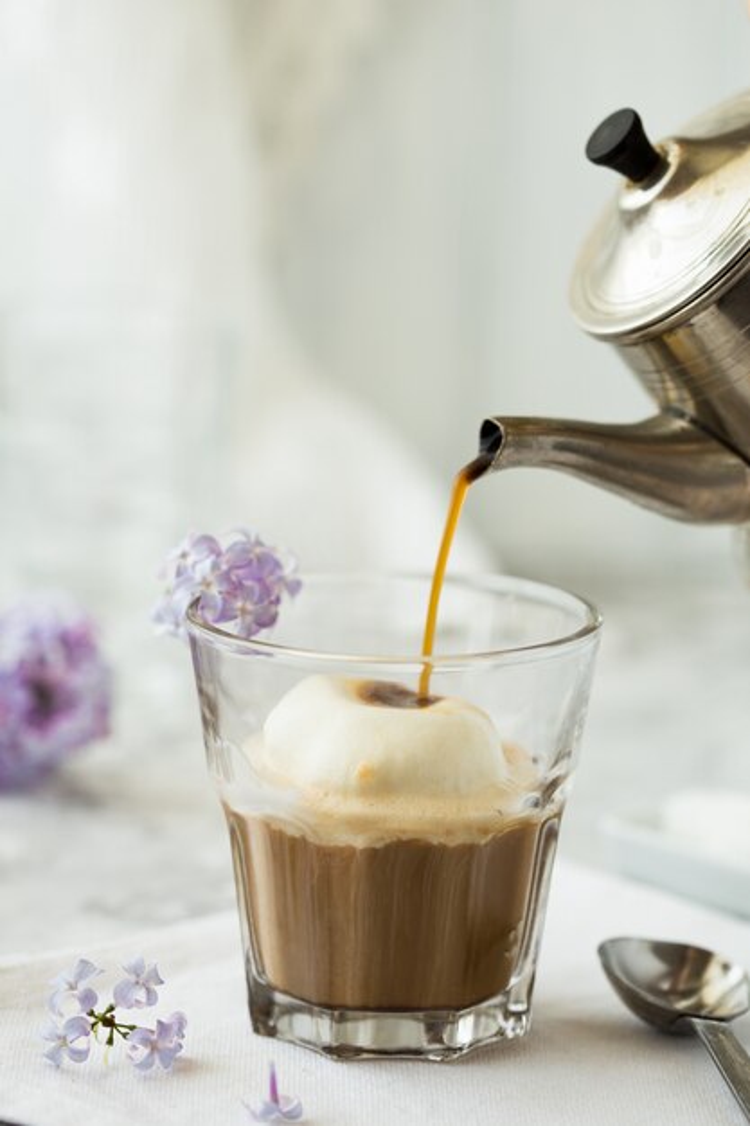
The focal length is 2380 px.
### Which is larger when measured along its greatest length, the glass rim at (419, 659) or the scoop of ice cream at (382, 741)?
glass rim

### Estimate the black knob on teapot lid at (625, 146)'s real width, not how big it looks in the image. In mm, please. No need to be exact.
16

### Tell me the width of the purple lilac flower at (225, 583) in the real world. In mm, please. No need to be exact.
29

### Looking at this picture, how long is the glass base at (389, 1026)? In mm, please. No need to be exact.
57

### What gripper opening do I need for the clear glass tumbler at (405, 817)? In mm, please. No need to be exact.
71

